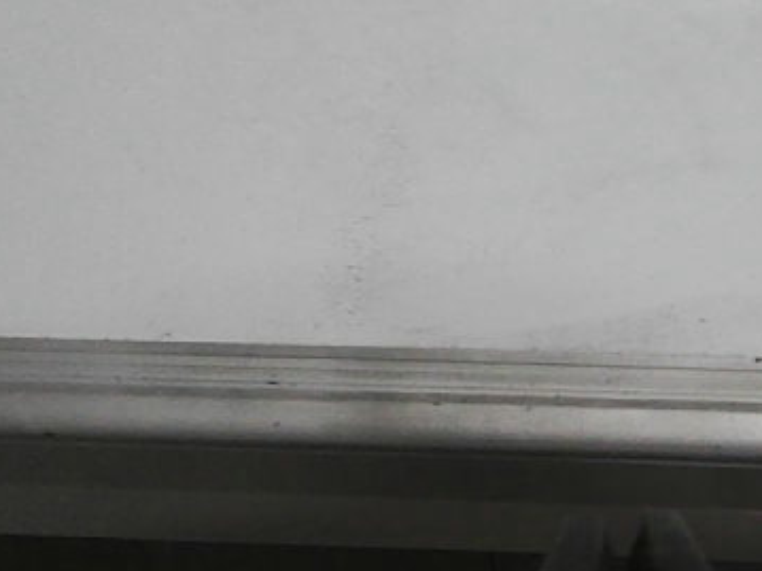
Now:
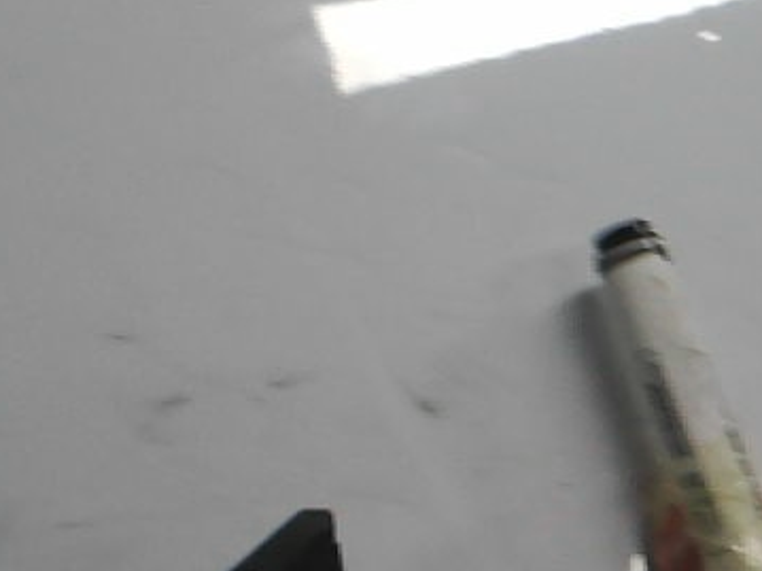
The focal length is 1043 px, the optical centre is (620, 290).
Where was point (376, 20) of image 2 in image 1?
out of view
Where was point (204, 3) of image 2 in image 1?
out of view
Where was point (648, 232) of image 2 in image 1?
out of view
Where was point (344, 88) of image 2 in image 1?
out of view
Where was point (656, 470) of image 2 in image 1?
out of view
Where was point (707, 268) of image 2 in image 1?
out of view
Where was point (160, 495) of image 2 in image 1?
out of view
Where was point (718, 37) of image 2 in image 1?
out of view
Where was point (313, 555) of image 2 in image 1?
on the gripper
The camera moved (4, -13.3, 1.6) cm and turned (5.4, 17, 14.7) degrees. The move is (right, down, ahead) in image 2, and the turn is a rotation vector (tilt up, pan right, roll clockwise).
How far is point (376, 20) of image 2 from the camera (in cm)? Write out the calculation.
Same point in image 1: out of view, so can't triangulate
Depth ≈ 24.7 cm
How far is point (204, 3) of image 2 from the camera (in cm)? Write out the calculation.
Same point in image 1: out of view, so can't triangulate
Depth ≈ 24.0 cm
